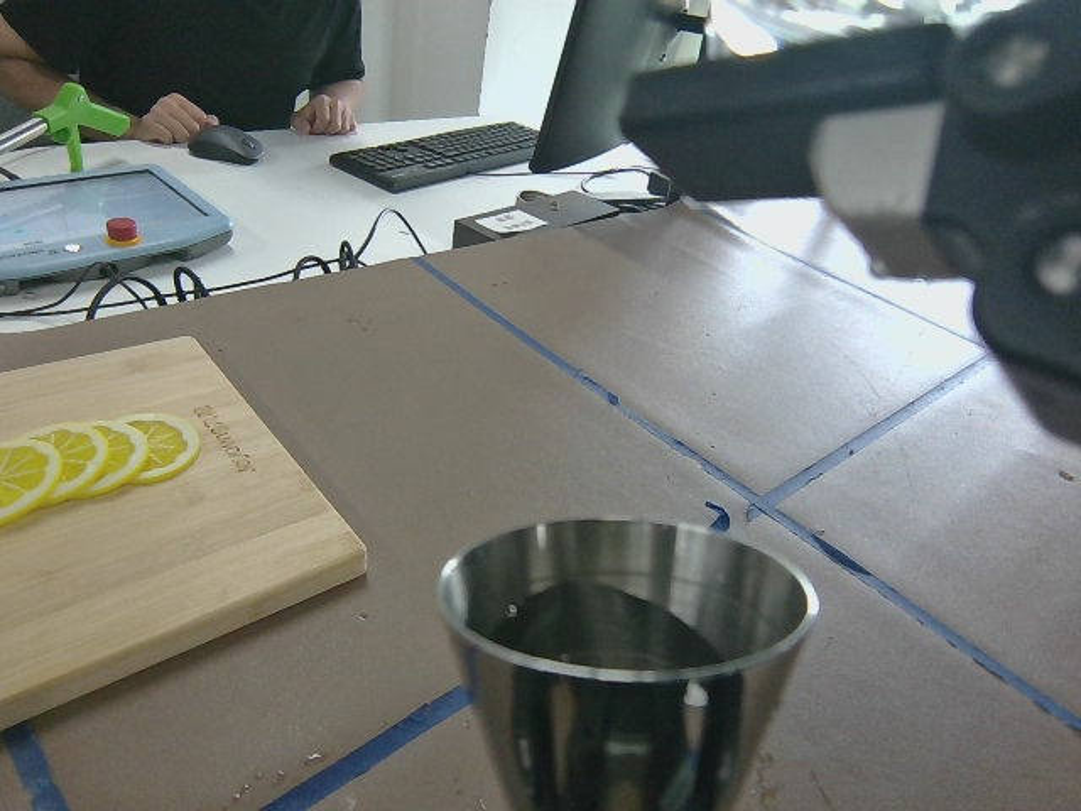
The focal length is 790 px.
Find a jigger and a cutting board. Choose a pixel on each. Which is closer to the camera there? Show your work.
Jigger: pixel (629, 649), depth ≈ 16.5 cm
Cutting board: pixel (125, 578), depth ≈ 35.8 cm
Depths: 16.5 < 35.8
Answer: jigger
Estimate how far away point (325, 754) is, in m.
0.322
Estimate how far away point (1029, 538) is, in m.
0.519
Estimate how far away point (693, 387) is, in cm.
61.4
